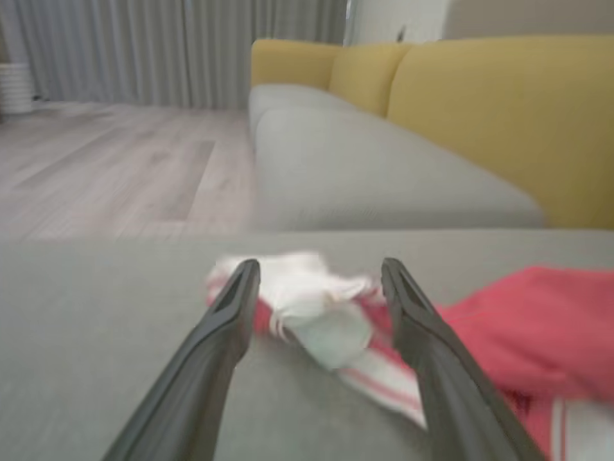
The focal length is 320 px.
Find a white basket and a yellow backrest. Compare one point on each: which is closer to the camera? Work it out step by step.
White basket: at (14, 82), depth ≈ 218.3 cm
Yellow backrest: at (585, 114), depth ≈ 60.2 cm
Depths: 60.2 < 218.3
Closer: yellow backrest
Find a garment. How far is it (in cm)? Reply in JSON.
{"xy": [599, 349], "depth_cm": 15.8}
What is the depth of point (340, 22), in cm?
310.6
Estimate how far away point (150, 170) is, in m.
1.531
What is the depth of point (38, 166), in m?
1.438
